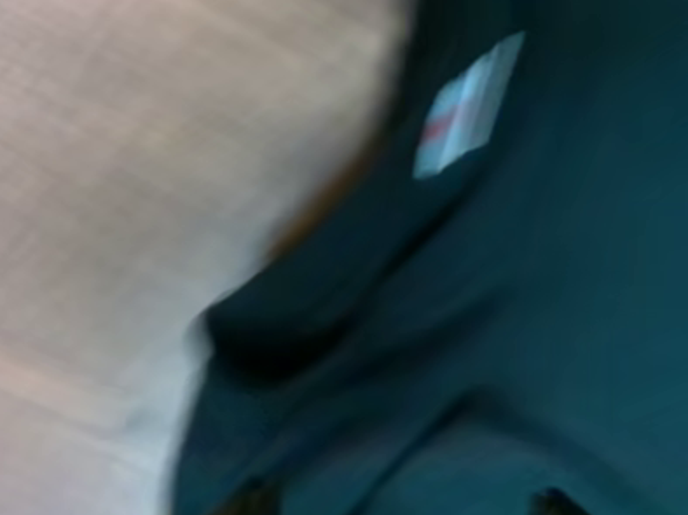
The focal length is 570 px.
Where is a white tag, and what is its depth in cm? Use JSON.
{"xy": [468, 107], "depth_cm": 16.3}
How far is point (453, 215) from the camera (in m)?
0.17
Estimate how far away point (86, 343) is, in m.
0.20
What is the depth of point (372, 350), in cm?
19.2
